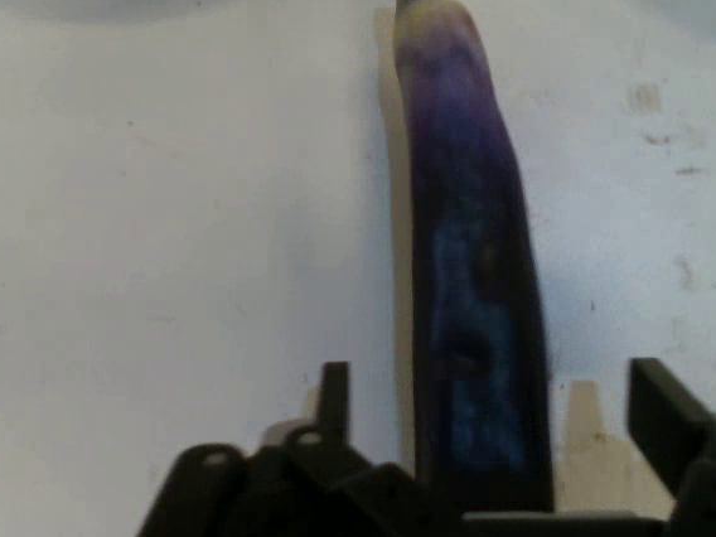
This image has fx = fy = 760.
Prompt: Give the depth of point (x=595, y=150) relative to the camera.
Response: 24.0 cm

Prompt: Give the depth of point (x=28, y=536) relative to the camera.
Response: 24.4 cm

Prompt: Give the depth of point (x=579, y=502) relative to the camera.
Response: 22.8 cm

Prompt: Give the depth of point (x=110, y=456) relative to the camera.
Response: 24.5 cm

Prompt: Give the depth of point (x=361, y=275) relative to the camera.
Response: 24.3 cm

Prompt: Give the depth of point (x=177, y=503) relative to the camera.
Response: 11.4 cm

